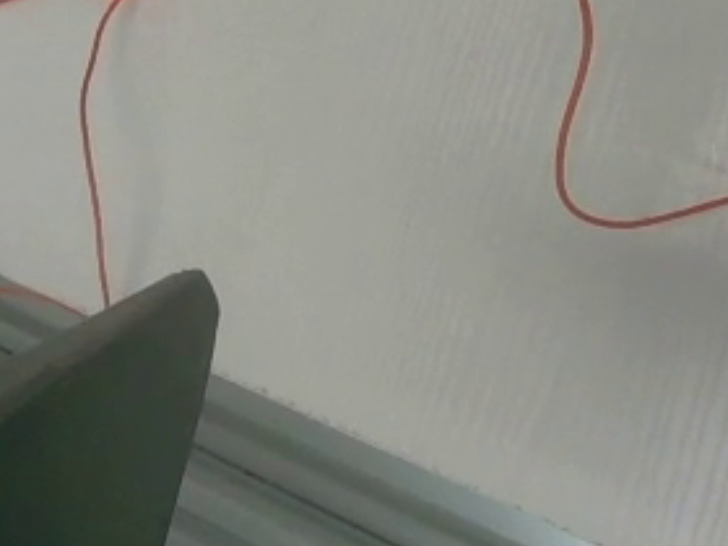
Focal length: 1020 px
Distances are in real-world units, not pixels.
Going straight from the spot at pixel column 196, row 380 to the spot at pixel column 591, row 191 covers 6.4 in.
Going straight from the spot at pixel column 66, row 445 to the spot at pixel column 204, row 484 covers 10.3 in.
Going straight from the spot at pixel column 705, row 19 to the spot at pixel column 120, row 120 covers 8.2 in.
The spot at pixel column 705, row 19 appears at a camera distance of 10.2 in.
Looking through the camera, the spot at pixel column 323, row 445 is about 13.3 in away.
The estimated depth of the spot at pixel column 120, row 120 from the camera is 14.5 in.
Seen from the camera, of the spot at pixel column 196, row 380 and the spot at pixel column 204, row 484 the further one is the spot at pixel column 204, row 484.
